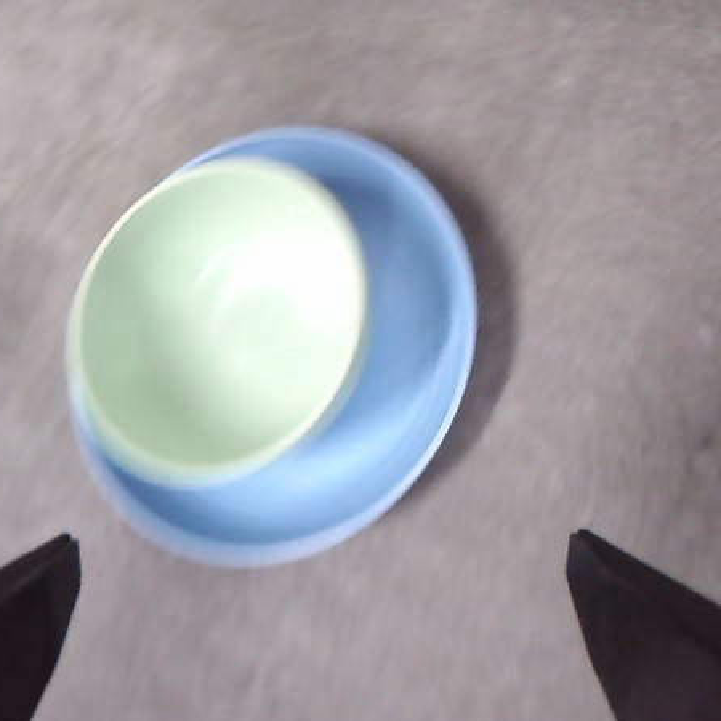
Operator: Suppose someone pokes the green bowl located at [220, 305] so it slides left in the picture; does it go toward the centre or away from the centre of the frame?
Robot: Away from the centre.
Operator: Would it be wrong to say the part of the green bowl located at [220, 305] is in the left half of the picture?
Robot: No.
